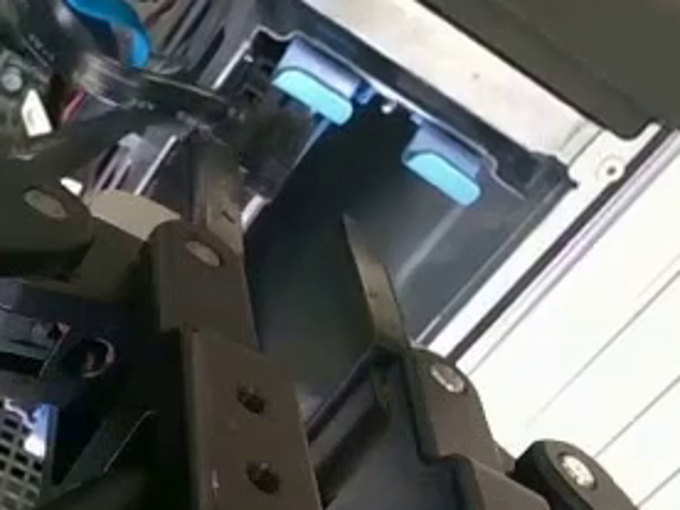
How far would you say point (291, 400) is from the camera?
9.6 cm

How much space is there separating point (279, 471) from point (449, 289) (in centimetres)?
13.8

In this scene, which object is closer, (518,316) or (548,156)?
(548,156)

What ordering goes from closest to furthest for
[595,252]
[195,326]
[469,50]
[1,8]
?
[195,326] < [469,50] < [1,8] < [595,252]

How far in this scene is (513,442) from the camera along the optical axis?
45.0 cm

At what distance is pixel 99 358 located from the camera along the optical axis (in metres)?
0.113

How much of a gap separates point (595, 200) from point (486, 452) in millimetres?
93

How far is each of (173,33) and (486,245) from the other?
0.291ft

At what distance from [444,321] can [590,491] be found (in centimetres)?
9.6

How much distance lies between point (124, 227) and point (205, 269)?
0.016m

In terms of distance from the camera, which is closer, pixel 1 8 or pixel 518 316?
pixel 1 8

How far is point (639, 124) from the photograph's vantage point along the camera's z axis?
18.6 centimetres

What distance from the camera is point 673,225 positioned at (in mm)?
399

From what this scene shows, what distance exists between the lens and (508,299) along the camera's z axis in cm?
20.9

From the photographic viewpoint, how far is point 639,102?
0.182 meters

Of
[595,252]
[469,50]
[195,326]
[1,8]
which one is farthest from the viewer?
[595,252]

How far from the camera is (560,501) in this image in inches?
4.57

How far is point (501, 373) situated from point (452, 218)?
0.206m

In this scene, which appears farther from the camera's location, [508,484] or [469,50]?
[469,50]

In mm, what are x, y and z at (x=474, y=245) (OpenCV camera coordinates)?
(29, -2, 220)

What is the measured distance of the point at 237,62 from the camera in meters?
0.189

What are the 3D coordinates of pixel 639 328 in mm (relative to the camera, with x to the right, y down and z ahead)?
(124, 31, 423)

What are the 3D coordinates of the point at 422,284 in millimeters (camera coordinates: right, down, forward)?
(19, 7, 235)
